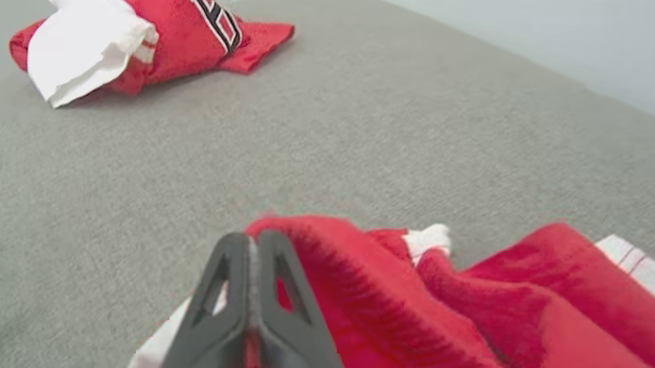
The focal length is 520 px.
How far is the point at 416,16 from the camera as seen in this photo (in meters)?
0.541

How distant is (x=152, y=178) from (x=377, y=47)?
23.1 cm

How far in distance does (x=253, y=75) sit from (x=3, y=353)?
0.262 meters

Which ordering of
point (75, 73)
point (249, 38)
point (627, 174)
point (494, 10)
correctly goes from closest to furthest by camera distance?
point (627, 174), point (75, 73), point (249, 38), point (494, 10)

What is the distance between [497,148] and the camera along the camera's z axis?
315 millimetres

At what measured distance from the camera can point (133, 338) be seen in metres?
0.218

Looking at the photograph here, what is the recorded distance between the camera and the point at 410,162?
0.304 metres

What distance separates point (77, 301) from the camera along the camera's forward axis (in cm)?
23.8

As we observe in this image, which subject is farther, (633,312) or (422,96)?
(422,96)

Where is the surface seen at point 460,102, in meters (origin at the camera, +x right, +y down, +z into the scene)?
(0.089, -0.054, 0.363)

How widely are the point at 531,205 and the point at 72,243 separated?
245 millimetres

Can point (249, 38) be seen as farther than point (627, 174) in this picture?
Yes

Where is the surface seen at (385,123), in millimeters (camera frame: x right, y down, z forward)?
(37, -38, 339)

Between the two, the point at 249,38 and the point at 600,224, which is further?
the point at 249,38

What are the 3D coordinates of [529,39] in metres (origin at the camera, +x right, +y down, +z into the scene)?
(0.226, -0.161, 0.619)

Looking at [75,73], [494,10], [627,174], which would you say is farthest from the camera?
[494,10]

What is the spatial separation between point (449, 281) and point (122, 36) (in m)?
0.266

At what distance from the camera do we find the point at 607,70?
56.0cm

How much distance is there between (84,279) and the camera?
0.815ft

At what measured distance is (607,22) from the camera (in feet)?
1.795

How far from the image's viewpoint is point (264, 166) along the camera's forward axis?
0.305m

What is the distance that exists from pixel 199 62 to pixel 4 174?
161 millimetres

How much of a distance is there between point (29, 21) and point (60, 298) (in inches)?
36.13
